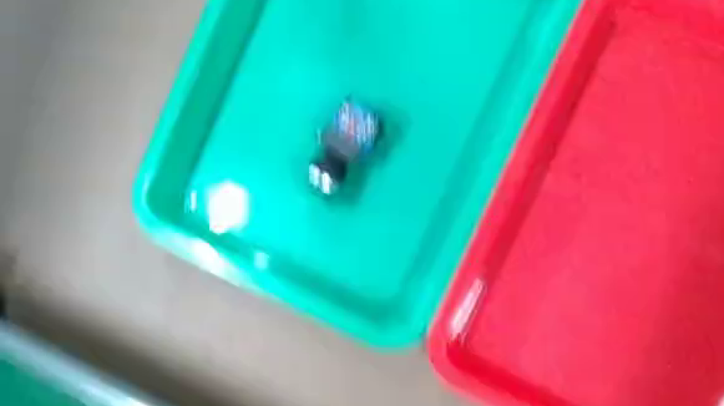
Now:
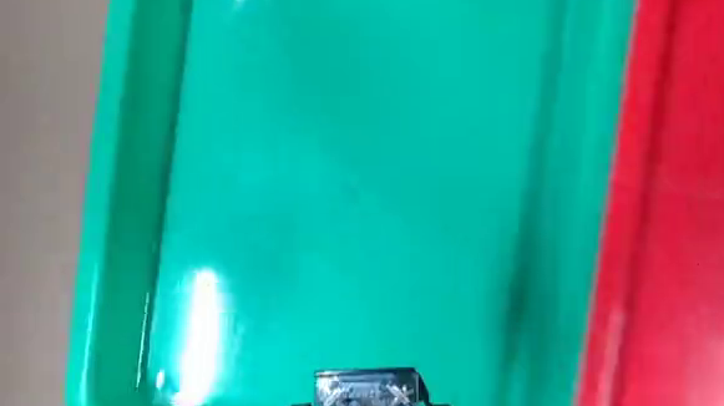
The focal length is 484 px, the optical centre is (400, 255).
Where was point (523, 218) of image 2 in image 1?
[461, 158]
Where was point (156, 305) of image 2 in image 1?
[204, 149]
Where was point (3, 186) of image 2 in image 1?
[125, 40]
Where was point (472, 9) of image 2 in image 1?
[470, 9]
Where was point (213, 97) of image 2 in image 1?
[282, 20]
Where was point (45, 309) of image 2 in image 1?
[129, 131]
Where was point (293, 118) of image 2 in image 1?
[330, 49]
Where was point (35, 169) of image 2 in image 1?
[149, 35]
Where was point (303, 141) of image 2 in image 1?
[332, 66]
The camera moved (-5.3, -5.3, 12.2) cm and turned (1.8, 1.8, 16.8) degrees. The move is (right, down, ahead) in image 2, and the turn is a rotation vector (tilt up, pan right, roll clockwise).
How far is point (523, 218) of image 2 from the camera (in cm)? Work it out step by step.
In image 1: (461, 158)
Lens distortion: small
Corrected for the turn = (461, 158) rotated by (-1.8, -1.8, -16.8) degrees = (417, 163)
Parallax in x = 417 - 523 = -106 px
Pixels from centre = 417 - 400 = 17 px
Depth = (focal length * move right - pixels from centre * move ahead) / parallax = (484 * (-5.3) - 17 * 12.2) / (-106) = (-2565.2 - 207.4) / (-106) = -2772.6 / (-106) = 26.2 cm
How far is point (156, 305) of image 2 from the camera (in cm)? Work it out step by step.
In image 1: (204, 149)
Lens distortion: small
Corrected for the turn = (204, 149) rotated by (-1.8, -1.8, -16.8) degrees = (167, 227)
Parallax in y = 227 - 305 = -78 px
Pixels from centre = 227 - 255 = -28 px
Depth = (focal length * move down - pixels from centre * move ahead) / parallax = (484 * (-5.3) - (-28) * 12.2) / (-78) = (-2565.2 - (-341.6)) / (-78) = -2223.6 / (-78) = 28.5 cm
